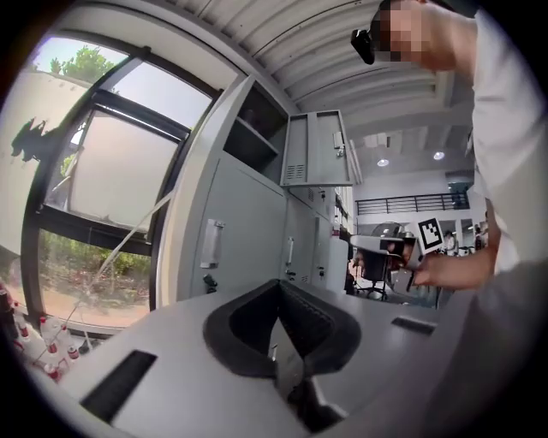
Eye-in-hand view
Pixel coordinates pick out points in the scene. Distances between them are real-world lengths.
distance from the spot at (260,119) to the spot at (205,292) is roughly seventy-eight centimetres
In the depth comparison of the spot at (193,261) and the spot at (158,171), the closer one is the spot at (193,261).
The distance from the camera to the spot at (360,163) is five hundred four centimetres.
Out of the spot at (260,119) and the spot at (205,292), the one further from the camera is the spot at (260,119).
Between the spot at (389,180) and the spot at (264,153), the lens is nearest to the spot at (264,153).
